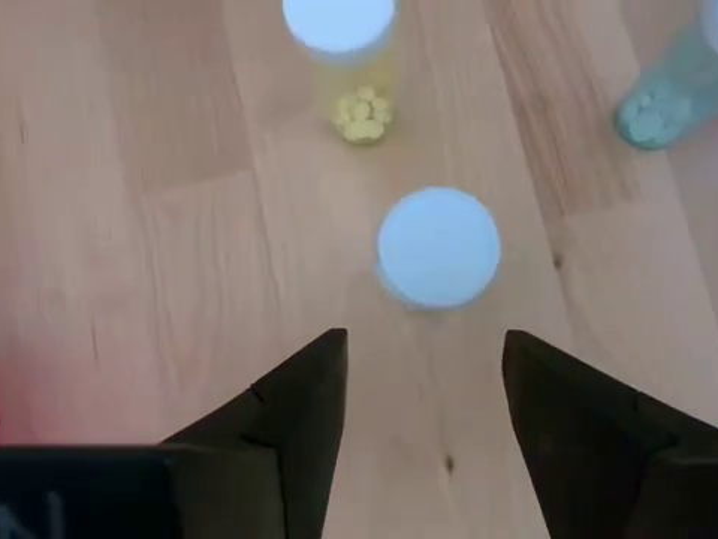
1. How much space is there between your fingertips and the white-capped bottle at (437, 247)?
26 mm
